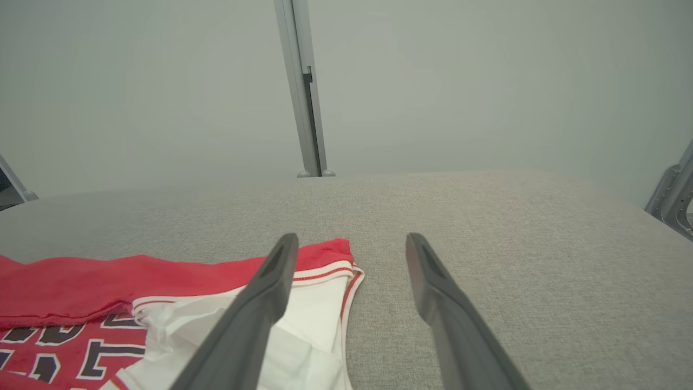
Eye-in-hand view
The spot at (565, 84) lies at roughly 60.2 cm from the camera.
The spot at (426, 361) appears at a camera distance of 16.9 cm.
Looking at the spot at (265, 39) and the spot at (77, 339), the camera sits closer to the spot at (77, 339).
